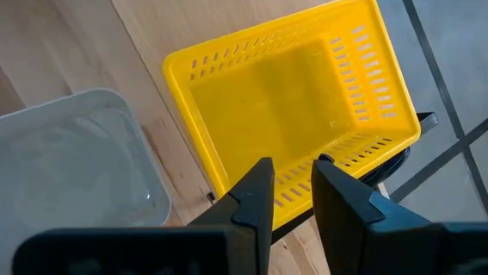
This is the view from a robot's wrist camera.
Give the along-axis distance from the fingertip plane to the yellow basket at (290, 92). No need to be exact. Tell me briefly. 130 millimetres along the approach axis.
